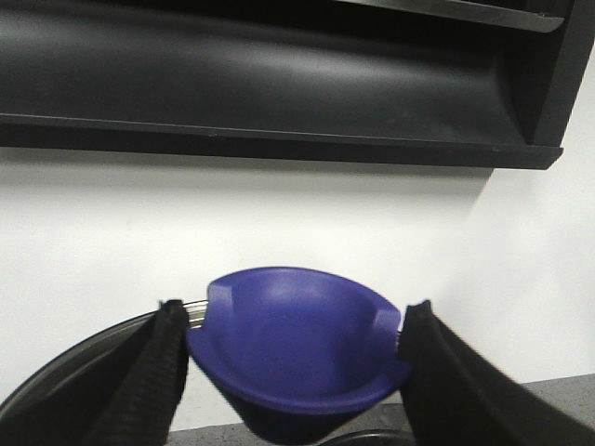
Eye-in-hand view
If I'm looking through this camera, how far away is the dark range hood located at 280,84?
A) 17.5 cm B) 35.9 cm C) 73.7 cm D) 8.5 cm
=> B
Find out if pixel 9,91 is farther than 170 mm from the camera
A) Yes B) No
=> A
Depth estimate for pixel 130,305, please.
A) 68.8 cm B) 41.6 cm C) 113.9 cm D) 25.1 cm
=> B
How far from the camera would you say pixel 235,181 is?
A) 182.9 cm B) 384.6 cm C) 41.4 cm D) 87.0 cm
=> C
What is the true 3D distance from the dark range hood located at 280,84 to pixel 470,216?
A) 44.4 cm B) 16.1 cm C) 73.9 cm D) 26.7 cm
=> D
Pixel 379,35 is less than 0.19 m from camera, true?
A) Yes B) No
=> B
